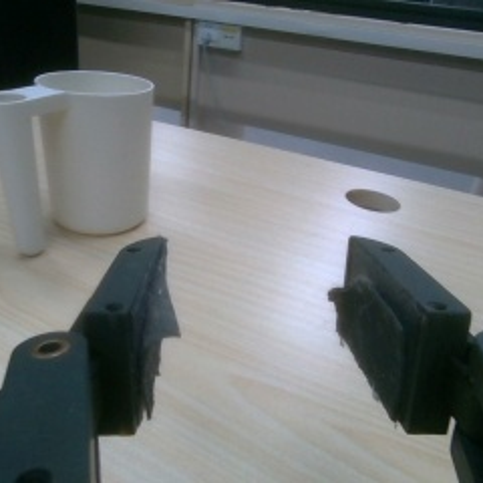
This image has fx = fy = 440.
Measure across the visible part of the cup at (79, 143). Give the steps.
True size ≈ 11.3 cm
Edge pixels: (64, 74), (100, 235)
Size in the image = √((100 − 64)² + (235 − 74)²) = 165 px
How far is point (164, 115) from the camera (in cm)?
179.1
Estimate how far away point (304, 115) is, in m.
1.612
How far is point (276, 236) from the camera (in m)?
0.329
